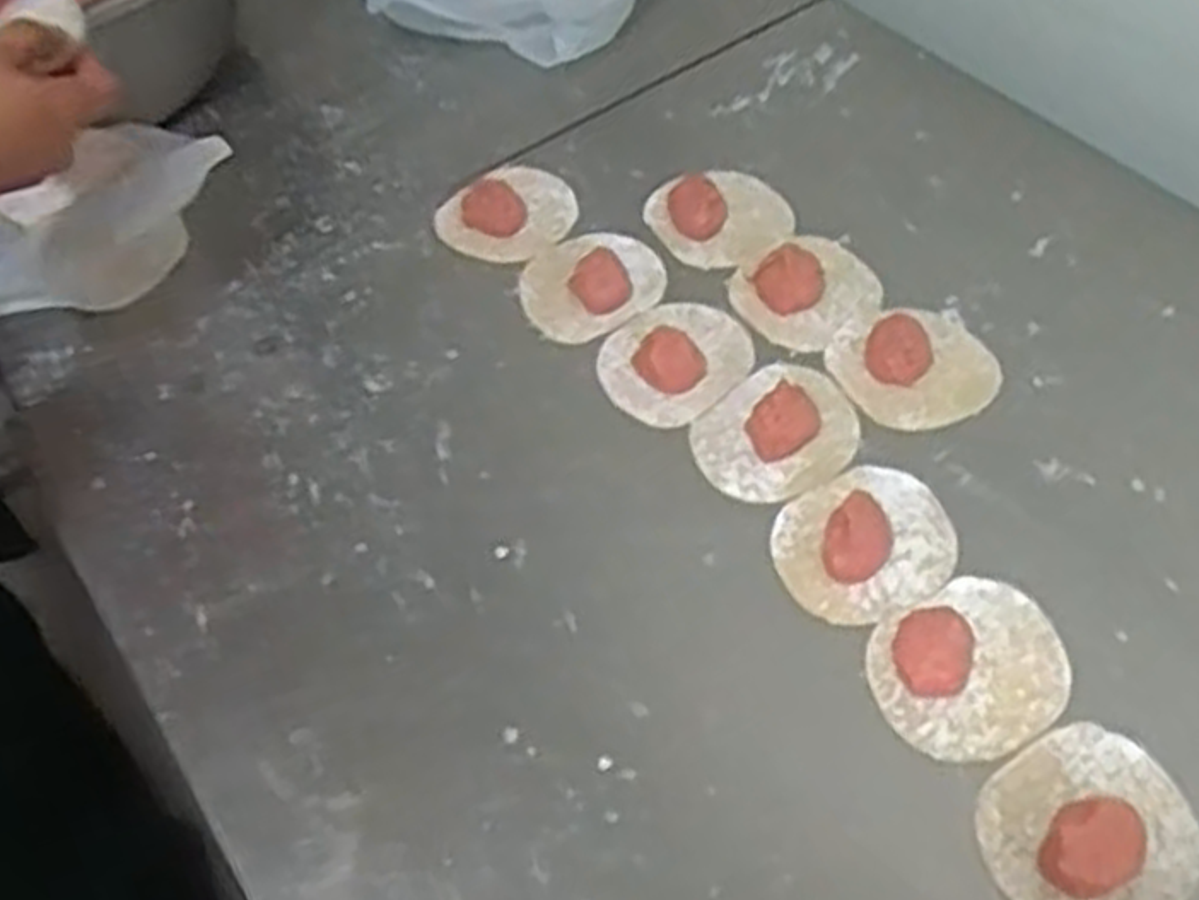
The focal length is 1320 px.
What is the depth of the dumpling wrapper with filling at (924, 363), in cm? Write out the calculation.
Endpoints: (825, 367), (1001, 367)
Real span ~ 9.2 cm
Span in pixels = 1001 - 825 = 176 px
Depth = focal length * real span / span in pixels = 1320 * 9.2 / 176 = 69.0 cm
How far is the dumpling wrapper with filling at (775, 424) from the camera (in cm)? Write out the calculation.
Endpoints: (714, 487), (839, 389)
Real span ~ 8.0 cm
Span in pixels = sqrt((839 - 714)**2 + (487 - 389)**2) = 159 px
Depth = focal length * real span / span in pixels = 1320 * 8.0 / 159 = 66.4 cm
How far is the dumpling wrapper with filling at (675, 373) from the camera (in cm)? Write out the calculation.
Endpoints: (616, 407), (729, 314)
Real span ~ 7.8 cm
Span in pixels = sqrt((729 - 616)**2 + (407 - 314)**2) = 146 px
Depth = focal length * real span / span in pixels = 1320 * 7.8 / 146 = 70.5 cm
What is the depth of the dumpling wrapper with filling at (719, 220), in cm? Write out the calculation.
Endpoints: (643, 219), (796, 219)
Real span ~ 9.0 cm
Span in pixels = 796 - 643 = 153 px
Depth = focal length * real span / span in pixels = 1320 * 9.0 / 153 = 77.6 cm
